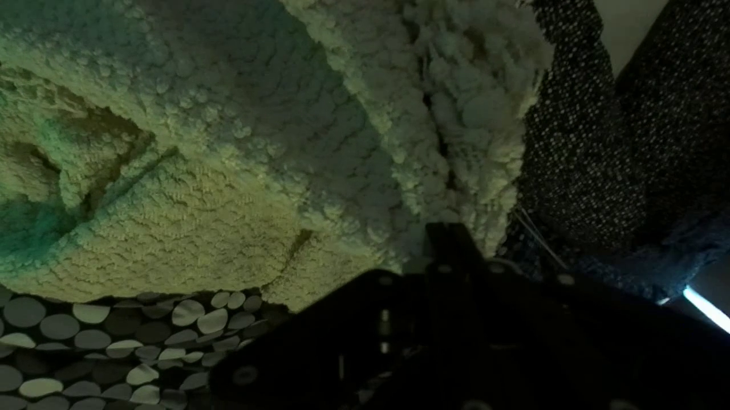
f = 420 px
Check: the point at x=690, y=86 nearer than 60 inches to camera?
yes
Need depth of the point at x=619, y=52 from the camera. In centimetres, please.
58.9 centimetres
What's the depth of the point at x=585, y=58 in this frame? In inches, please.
19.0 inches
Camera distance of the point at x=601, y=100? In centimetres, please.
49.8 centimetres
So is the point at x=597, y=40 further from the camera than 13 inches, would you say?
yes
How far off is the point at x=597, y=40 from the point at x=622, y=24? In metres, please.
0.118 metres
